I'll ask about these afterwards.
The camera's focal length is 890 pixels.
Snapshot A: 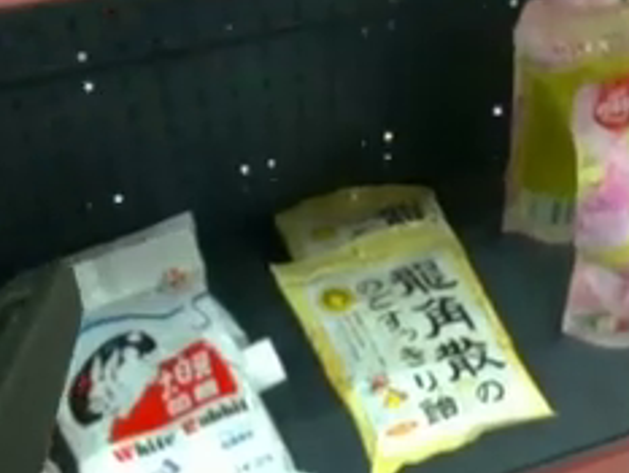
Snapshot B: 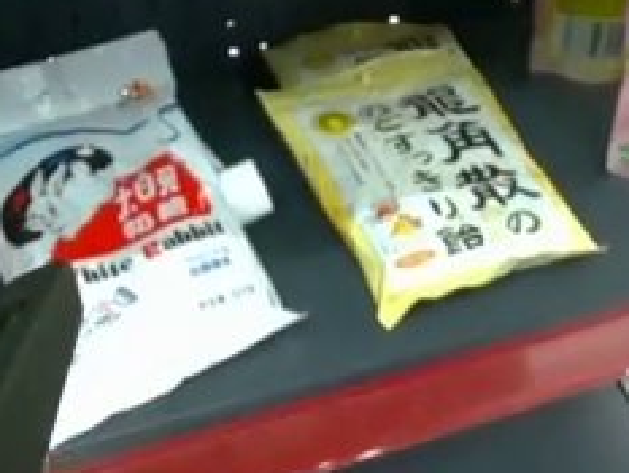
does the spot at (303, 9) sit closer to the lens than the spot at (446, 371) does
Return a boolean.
False
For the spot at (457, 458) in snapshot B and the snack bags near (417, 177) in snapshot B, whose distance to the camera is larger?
The spot at (457, 458) in snapshot B
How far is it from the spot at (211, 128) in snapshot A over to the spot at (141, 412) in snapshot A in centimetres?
22.0 cm
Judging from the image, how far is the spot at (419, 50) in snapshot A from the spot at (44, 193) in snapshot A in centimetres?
29.1 cm
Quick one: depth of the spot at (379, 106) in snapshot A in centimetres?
69.5 cm
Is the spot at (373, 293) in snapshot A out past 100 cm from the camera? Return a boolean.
False
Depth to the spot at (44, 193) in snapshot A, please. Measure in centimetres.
64.3 cm
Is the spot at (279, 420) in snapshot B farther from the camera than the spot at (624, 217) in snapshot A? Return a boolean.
False
